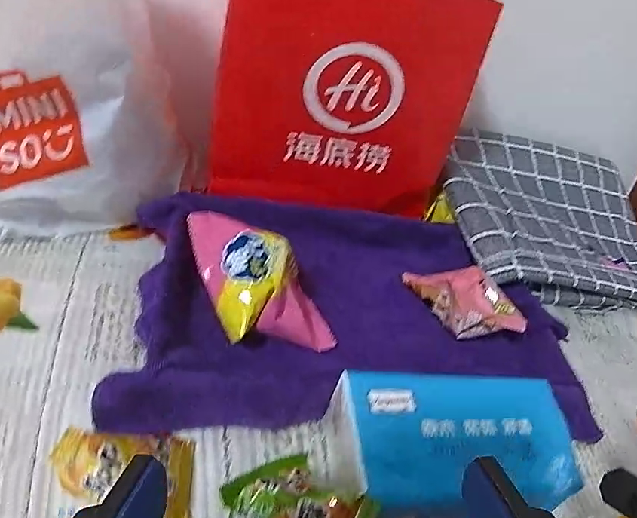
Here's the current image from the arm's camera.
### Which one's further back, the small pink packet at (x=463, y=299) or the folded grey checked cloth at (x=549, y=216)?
The folded grey checked cloth.

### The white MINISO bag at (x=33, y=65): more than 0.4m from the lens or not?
No.

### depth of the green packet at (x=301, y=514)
0.199m.

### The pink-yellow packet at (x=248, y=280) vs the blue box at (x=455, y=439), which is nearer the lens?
The blue box.

